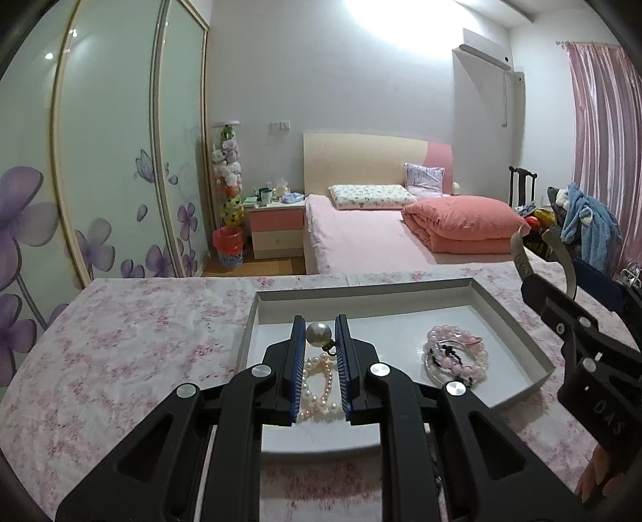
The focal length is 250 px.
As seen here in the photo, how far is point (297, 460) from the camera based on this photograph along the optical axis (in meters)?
0.14

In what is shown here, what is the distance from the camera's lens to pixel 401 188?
2.04 meters

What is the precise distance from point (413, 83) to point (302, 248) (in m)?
1.94

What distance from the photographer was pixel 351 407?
63mm

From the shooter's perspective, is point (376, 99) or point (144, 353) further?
point (376, 99)

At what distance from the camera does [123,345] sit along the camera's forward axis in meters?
0.24

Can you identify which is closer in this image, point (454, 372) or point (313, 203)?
point (454, 372)

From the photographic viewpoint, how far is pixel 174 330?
0.933 feet

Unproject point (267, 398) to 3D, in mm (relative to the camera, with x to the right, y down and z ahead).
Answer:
(-16, 41, 65)

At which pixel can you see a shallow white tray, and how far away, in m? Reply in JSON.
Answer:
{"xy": [495, 341], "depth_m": 0.256}

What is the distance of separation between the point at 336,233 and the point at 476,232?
0.79m

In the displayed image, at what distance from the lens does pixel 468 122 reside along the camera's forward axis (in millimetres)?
2013

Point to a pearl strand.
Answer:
[319, 392]

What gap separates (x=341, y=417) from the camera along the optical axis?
191mm

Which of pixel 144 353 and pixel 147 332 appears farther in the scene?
pixel 147 332

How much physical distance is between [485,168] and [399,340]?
2.91m

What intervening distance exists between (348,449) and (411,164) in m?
2.32

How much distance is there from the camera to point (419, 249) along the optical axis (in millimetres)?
1255

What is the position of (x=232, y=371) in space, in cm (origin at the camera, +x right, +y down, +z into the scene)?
(-9.4, 11.9, 23.7)

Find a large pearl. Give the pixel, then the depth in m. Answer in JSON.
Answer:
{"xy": [319, 332], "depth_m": 0.121}
